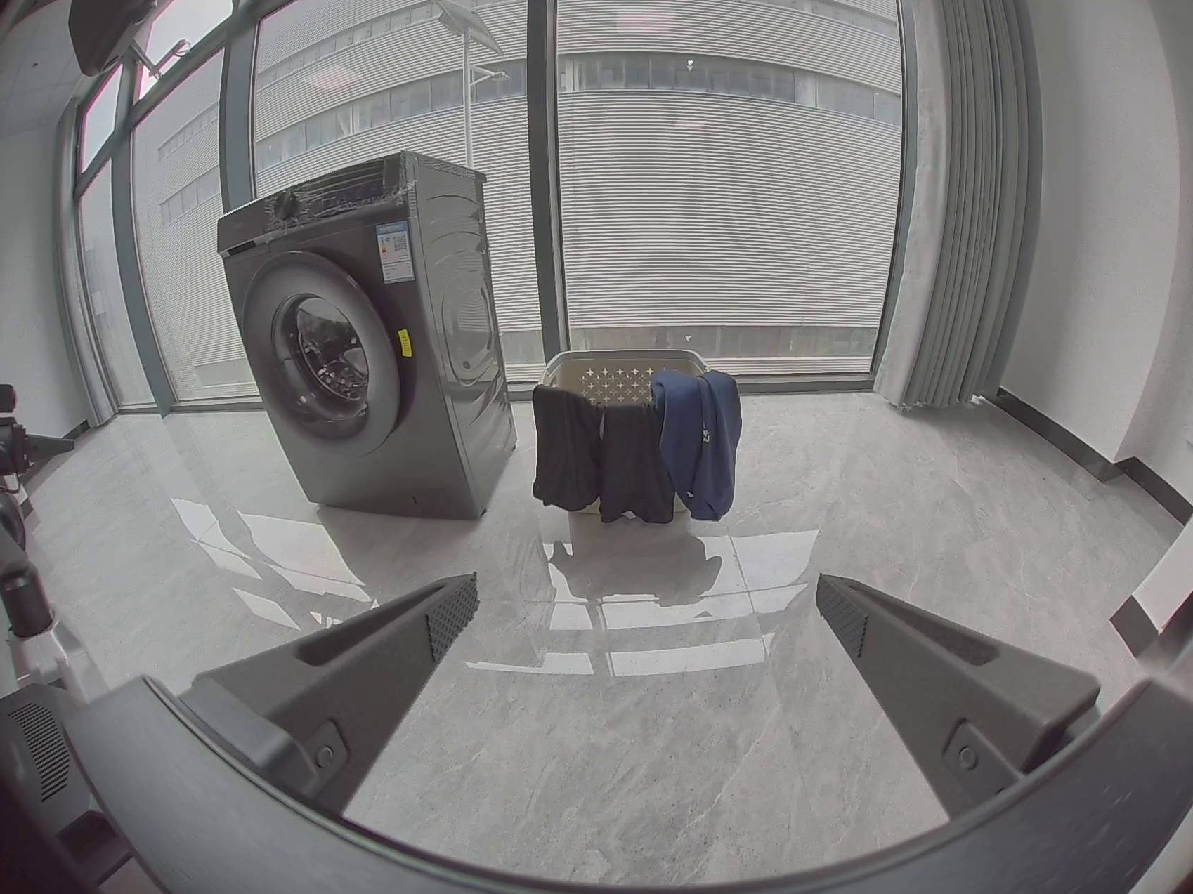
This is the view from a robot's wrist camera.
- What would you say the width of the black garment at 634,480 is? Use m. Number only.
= 0.130
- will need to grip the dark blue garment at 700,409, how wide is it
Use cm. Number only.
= 16.4
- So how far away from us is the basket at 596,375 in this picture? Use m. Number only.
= 0.978
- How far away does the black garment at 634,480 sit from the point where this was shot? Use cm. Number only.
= 77.1
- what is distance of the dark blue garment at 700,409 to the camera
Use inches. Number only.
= 28.1
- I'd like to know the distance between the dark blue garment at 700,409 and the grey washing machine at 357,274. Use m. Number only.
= 0.718
